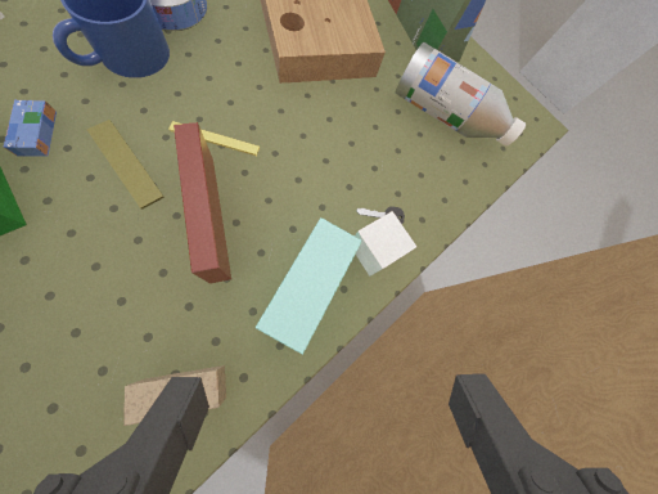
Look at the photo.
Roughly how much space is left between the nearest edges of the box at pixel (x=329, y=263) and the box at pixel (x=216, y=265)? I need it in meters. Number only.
0.047

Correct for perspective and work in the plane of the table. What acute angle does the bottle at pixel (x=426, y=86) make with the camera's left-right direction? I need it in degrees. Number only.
31

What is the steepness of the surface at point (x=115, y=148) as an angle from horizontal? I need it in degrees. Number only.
0

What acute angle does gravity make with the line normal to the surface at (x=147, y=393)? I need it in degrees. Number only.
0

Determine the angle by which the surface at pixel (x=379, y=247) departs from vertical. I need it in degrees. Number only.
89

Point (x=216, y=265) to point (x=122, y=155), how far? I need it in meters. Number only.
0.178

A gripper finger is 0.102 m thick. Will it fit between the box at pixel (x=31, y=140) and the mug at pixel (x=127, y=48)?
no

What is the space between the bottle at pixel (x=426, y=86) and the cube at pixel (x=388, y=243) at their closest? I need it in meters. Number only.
0.156

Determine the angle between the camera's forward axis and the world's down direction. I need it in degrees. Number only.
18

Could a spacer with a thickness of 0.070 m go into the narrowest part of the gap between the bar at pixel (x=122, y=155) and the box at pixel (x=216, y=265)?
no

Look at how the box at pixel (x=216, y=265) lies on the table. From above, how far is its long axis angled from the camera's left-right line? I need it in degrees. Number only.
77

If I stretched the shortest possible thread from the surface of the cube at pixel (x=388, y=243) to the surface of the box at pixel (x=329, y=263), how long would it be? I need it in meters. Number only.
0.004

